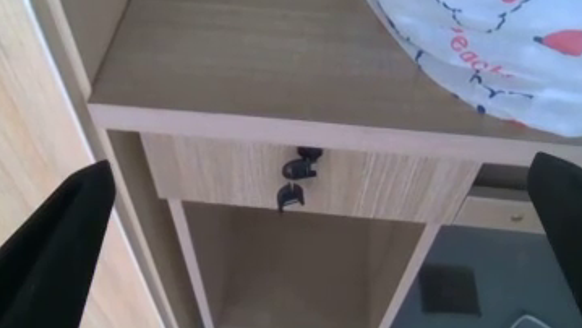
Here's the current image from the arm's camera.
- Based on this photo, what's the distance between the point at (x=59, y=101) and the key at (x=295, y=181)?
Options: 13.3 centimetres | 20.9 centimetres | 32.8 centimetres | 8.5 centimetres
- 20.9 centimetres
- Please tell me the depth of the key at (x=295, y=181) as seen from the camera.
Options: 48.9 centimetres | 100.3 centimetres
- 48.9 centimetres
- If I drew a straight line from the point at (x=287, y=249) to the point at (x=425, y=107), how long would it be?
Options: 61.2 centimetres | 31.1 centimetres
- 61.2 centimetres
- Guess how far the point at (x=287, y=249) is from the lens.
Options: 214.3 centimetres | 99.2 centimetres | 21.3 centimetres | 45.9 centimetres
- 99.2 centimetres
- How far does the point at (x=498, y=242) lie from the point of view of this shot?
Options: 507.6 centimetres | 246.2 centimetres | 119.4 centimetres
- 119.4 centimetres
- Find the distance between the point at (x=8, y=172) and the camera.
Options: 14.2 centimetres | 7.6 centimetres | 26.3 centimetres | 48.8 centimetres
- 48.8 centimetres
